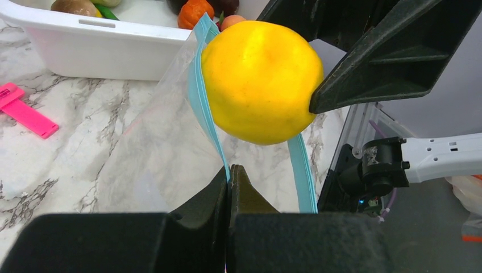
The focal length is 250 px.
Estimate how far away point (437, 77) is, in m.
0.139
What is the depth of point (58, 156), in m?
0.346
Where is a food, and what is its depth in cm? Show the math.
Position in the image: (261, 66)
Opposite edges: (247, 141), (270, 23)
Apparent span = sqrt((270 - 247)^2 + (141 - 23)^2) = 120 px
True span: about 6.8 cm
Depth = focal length * true span / apparent span = 250 * 6.8 / 120 = 14.2 cm
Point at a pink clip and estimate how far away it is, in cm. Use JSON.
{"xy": [14, 107], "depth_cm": 34.4}
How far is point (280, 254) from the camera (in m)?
0.030
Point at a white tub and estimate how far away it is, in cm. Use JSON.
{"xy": [87, 46], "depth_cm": 32.9}
